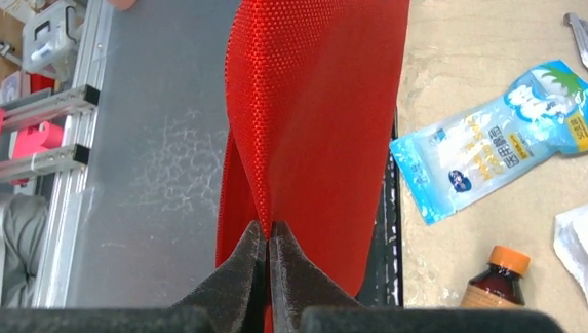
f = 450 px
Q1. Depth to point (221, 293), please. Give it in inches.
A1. Roughly 3.3 inches.

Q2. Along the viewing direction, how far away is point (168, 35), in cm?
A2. Roughly 71.4 centimetres.

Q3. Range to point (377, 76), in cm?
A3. Roughly 18.1 centimetres.

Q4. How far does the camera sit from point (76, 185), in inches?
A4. Roughly 28.4 inches.

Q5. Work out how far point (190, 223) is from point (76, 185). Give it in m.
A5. Roughly 0.271 metres.

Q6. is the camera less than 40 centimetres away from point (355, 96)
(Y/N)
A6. Y.

